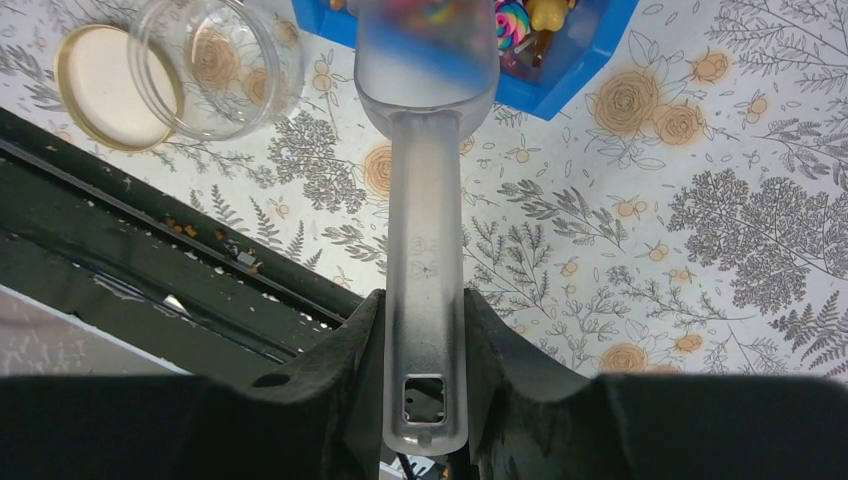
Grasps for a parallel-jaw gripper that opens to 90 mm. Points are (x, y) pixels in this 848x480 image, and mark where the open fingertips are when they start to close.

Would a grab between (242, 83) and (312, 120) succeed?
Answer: Yes

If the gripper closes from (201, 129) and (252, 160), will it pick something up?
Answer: No

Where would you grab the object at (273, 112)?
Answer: [[259, 88], [297, 109]]

